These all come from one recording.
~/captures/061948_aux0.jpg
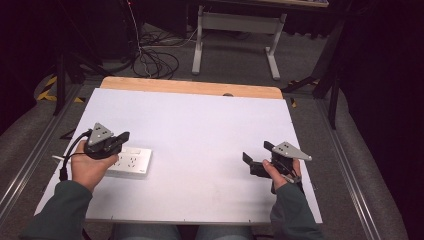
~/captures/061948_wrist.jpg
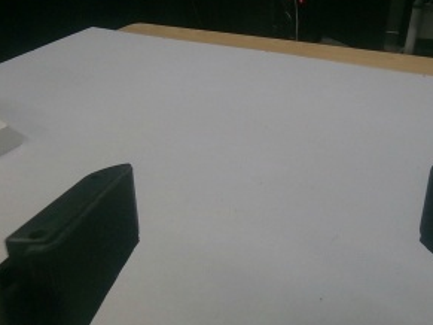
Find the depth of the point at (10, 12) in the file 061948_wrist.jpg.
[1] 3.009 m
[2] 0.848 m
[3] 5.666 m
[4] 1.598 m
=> [2]
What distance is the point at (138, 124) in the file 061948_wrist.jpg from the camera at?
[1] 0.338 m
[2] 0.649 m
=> [1]
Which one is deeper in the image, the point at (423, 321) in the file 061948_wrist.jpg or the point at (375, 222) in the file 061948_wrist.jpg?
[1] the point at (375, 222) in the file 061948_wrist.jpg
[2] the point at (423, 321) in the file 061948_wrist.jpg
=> [1]
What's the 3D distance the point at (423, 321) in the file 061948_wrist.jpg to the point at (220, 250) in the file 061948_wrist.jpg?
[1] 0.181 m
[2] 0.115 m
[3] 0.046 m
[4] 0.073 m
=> [2]
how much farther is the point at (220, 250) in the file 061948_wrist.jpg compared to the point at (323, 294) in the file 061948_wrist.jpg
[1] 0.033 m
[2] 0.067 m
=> [1]
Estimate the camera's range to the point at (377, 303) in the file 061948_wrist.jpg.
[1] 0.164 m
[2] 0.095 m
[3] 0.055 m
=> [1]
